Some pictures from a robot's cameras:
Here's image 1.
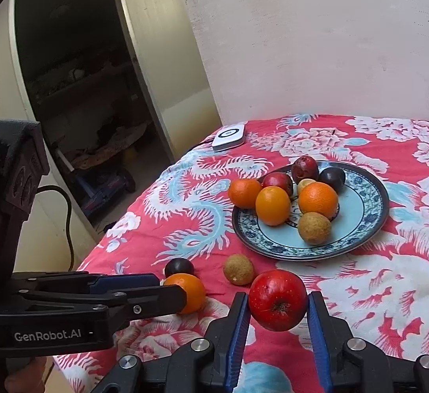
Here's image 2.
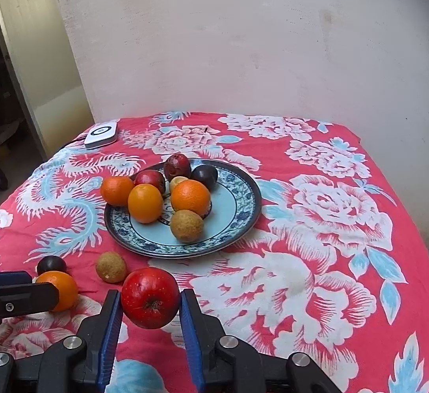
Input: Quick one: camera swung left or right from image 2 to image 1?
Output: left
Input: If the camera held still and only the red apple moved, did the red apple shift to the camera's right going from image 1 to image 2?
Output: no
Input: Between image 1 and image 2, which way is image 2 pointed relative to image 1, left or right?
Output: right
